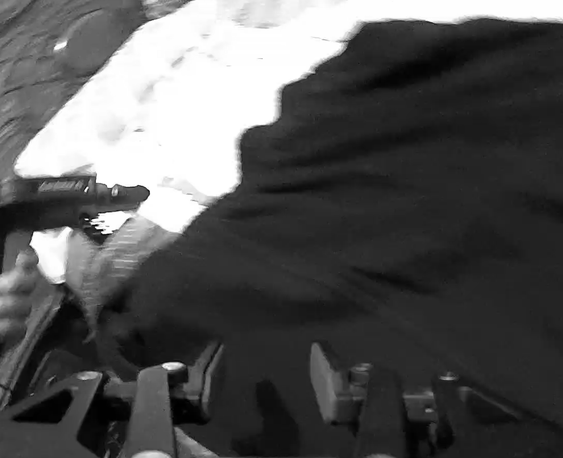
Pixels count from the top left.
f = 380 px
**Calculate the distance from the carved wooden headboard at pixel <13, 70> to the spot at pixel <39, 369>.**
75.3 cm

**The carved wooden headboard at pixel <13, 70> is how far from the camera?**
79.1 cm

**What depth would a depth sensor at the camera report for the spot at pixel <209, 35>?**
74.9 cm

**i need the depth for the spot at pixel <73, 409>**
6.8 cm

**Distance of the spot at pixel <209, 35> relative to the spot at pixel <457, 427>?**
83.7 cm

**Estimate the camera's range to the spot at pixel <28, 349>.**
55.0 cm

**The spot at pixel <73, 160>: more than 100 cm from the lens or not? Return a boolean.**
False

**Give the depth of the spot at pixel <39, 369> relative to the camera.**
55.9 cm

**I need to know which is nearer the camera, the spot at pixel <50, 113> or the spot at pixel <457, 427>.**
The spot at pixel <457, 427>

